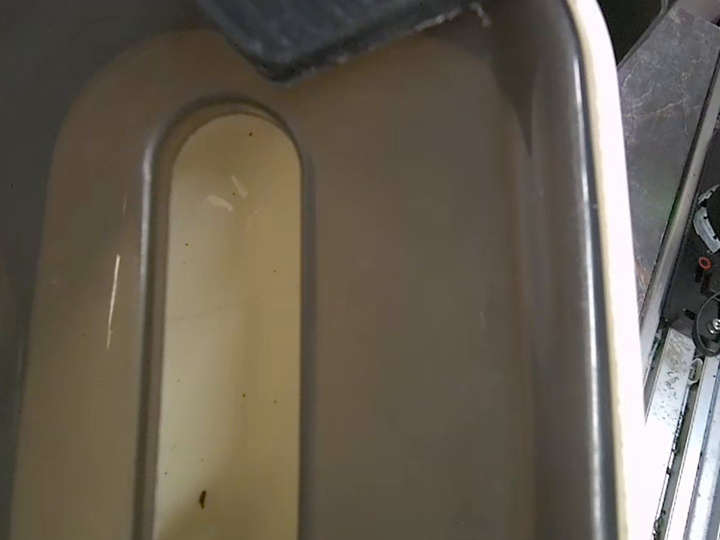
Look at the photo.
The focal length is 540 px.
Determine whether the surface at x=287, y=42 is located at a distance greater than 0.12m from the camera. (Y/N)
N.
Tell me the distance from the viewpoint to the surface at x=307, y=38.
The camera is 7.0cm from the surface at x=307, y=38.
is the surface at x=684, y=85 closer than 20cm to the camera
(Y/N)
N.
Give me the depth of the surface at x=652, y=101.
The surface at x=652, y=101 sits about 45.3cm away.
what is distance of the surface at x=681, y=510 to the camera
About 29.2cm.
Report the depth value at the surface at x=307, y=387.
9.8cm or so.
